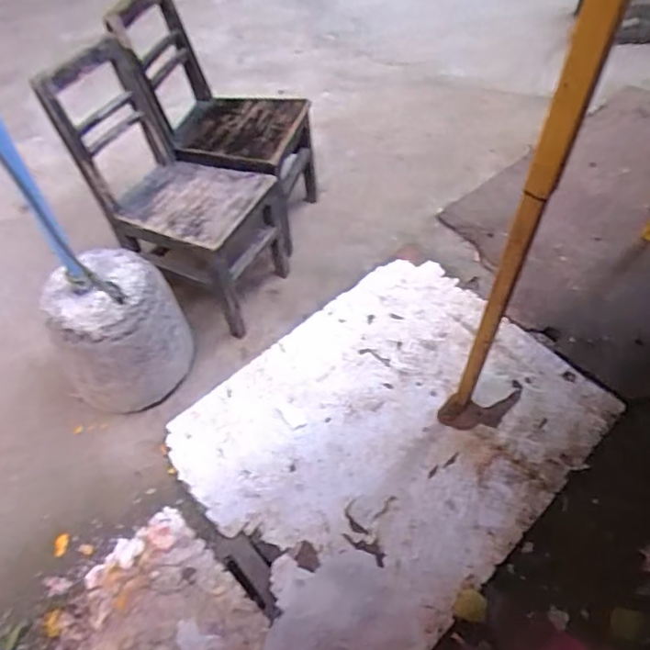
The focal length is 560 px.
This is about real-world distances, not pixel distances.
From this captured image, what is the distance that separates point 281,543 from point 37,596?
520 mm

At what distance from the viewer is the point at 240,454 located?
136.7 cm

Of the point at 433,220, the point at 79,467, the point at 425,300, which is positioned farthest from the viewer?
the point at 433,220

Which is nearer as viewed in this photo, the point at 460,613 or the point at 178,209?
the point at 460,613

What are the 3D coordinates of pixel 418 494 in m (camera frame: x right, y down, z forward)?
(0.212, 0.386, 1.285)

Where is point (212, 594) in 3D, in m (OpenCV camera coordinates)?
(-0.235, 0.564, 1.178)

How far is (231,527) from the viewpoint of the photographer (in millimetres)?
1270

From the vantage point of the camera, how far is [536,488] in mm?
1284

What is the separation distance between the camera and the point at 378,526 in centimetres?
125.1

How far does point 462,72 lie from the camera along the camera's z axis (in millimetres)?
2624

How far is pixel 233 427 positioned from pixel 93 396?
36.4 centimetres

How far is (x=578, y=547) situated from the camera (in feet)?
3.93

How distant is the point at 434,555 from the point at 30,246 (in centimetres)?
178.4

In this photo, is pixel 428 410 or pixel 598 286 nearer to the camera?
pixel 428 410

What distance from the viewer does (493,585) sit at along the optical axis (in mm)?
1176

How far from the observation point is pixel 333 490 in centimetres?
130.9

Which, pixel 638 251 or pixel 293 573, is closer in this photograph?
pixel 293 573

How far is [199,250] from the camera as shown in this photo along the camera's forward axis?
1.40 m

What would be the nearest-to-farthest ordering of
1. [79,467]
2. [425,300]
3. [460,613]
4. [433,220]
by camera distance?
[460,613] < [79,467] < [425,300] < [433,220]

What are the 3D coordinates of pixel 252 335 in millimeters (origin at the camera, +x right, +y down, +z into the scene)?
(-204, 30, 1597)

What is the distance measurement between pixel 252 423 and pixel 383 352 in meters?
0.40

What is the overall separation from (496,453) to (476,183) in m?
1.05

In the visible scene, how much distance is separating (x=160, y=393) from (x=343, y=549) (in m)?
0.61
